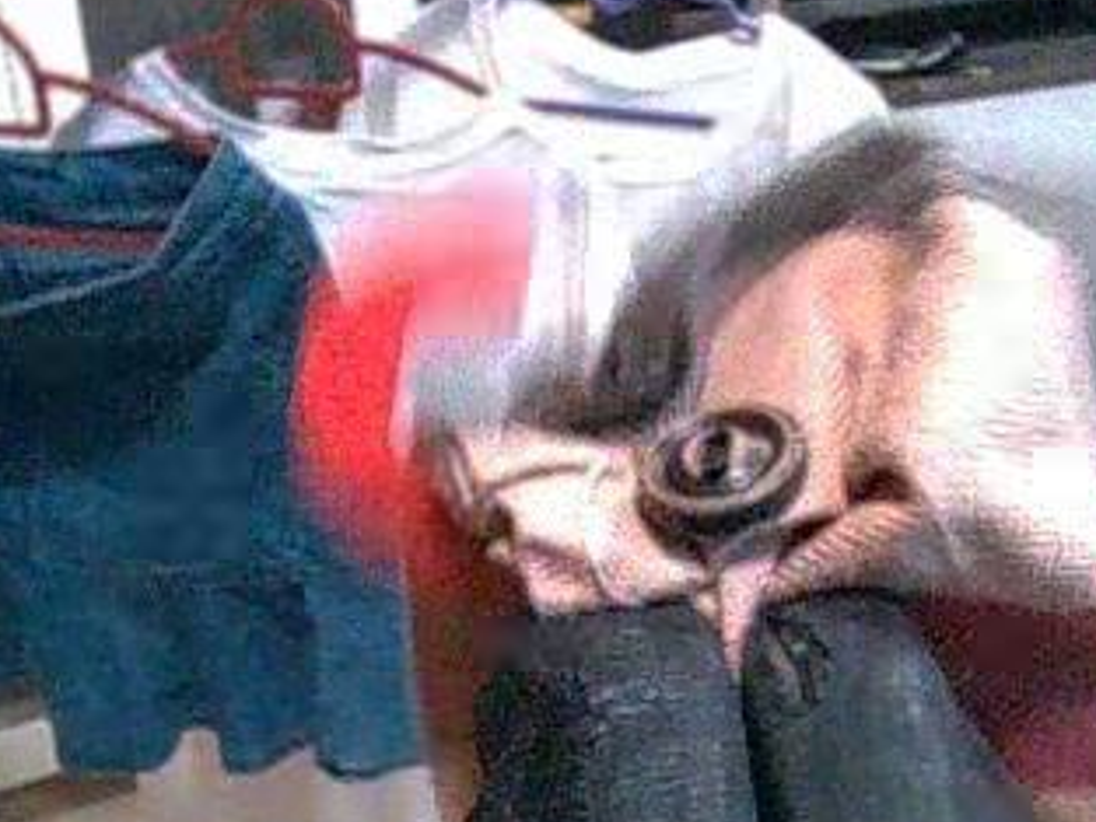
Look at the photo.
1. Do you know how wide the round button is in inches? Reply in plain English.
For the round button, the width is 0.4 in.
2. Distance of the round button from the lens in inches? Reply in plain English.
The camera's distance to the round button comes out to 3.6 in.
